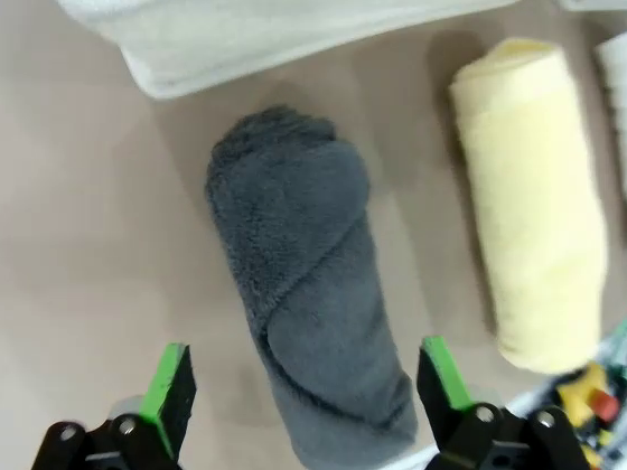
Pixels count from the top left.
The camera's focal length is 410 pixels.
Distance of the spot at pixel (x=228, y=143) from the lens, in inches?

6.9 in

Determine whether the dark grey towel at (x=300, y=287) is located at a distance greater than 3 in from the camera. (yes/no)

Yes

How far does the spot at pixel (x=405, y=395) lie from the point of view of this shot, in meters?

0.215 m

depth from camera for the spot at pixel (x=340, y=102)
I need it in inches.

9.2 in

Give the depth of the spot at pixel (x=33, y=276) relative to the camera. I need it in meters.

0.213 m

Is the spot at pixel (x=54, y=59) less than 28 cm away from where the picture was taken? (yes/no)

Yes

